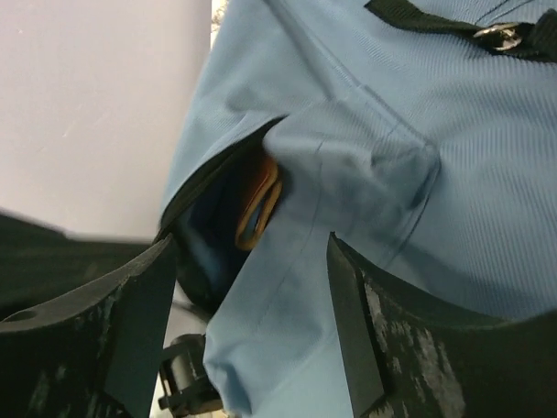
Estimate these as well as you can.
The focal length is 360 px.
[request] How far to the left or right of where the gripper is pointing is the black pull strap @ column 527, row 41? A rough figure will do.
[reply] Right 0.08 m
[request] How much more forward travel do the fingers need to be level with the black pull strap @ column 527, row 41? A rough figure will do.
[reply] 0.02 m
